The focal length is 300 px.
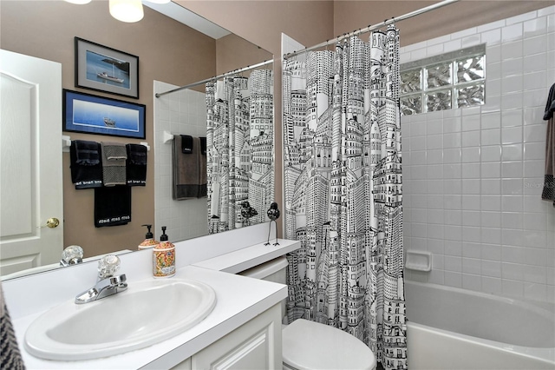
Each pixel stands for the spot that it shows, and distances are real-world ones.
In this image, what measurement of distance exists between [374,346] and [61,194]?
1642 millimetres

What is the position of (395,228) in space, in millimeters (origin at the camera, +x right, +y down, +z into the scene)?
(633, 236, 1598)

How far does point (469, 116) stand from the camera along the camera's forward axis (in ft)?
6.84

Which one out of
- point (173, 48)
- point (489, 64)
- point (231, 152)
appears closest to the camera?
point (173, 48)

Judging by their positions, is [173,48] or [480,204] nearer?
[173,48]

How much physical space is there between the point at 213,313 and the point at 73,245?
0.56 meters

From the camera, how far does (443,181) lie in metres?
2.19

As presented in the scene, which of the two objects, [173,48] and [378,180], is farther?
[378,180]

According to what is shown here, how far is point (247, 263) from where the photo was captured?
1431mm

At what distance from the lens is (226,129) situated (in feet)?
5.26

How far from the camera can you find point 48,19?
0.97 metres

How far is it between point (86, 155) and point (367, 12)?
8.04 ft

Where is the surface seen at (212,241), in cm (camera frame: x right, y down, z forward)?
(-32, 28, 149)

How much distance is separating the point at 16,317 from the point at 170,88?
967 millimetres

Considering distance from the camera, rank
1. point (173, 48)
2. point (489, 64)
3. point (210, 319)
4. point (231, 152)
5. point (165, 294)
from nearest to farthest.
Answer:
point (210, 319) → point (165, 294) → point (173, 48) → point (231, 152) → point (489, 64)

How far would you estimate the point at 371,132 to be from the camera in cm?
166

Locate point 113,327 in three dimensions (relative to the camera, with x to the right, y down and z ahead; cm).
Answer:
(-50, 44, 91)

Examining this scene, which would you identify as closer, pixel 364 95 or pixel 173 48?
pixel 173 48

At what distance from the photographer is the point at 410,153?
2.32 m

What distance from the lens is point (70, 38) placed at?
101cm

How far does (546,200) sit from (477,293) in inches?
28.7

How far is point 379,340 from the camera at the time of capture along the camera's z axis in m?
1.67

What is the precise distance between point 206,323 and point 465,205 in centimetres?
203
